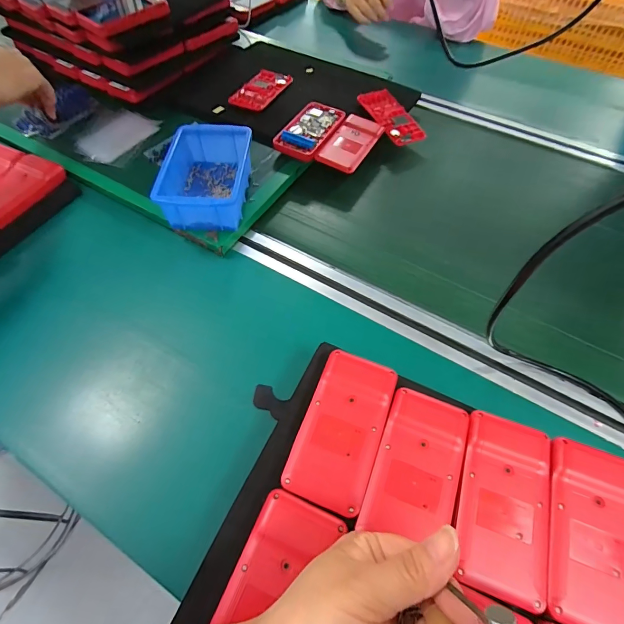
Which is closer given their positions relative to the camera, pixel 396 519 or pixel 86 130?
pixel 396 519

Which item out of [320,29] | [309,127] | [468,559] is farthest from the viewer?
[320,29]

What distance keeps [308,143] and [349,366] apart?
35.6 cm

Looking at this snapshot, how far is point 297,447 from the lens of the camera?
27.8cm

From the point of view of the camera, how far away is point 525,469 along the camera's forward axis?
0.879 ft

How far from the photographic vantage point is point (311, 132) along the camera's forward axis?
52.4cm

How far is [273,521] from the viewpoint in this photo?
0.819ft

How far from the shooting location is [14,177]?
472mm

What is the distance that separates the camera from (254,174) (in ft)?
1.650

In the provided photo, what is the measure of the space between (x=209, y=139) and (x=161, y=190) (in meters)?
0.122

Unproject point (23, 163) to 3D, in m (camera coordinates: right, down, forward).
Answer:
(-0.396, -0.205, 0.486)

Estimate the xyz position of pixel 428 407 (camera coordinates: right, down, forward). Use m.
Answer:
(0.095, 0.078, 0.289)

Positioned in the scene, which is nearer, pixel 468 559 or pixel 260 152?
pixel 468 559

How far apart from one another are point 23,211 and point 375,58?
28.39 inches

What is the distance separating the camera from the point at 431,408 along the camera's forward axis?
0.289m

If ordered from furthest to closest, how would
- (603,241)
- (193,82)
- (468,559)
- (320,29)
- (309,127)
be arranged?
(320,29), (193,82), (309,127), (603,241), (468,559)

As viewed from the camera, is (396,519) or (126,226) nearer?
(396,519)

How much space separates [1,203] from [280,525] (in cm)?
52.7

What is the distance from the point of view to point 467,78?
2.677 ft

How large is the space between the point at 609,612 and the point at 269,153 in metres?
0.581

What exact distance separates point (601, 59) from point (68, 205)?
1.733 m

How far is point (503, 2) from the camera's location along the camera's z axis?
1.261 metres

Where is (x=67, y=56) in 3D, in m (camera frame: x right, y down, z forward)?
(-0.412, -0.431, 0.596)
